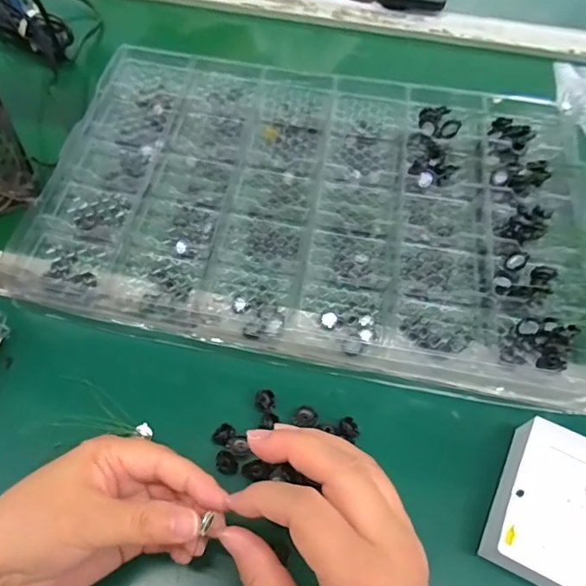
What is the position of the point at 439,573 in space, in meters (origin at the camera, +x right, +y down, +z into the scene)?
(0.094, 0.183, 0.300)

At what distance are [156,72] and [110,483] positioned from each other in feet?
1.495

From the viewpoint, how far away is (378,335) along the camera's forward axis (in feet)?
1.234

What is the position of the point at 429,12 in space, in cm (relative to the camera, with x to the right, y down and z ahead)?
(15.0, -31.4, 67.2)

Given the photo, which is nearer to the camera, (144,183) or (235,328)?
(235,328)

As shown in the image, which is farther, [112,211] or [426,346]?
[112,211]

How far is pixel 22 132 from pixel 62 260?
0.983 feet

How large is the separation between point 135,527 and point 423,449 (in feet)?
0.743

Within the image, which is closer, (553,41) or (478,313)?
(478,313)

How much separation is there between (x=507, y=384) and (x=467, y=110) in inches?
11.15

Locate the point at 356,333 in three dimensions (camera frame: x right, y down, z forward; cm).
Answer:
(4.5, 3.5, 37.5)

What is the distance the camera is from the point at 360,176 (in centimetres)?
50.2

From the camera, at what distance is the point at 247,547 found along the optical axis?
7.56 inches

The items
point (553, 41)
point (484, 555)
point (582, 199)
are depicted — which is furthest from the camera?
point (553, 41)

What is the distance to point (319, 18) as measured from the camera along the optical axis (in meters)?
0.657

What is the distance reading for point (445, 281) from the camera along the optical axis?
1.360ft

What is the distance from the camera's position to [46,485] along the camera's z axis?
0.664 feet

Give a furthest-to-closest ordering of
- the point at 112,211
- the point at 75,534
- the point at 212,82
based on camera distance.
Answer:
the point at 212,82 → the point at 112,211 → the point at 75,534

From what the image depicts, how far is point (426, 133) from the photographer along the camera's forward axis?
51.5cm

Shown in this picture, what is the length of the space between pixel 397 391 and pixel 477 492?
87mm

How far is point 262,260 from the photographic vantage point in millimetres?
405

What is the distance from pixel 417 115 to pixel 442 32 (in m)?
0.197

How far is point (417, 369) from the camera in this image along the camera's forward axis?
0.369 m
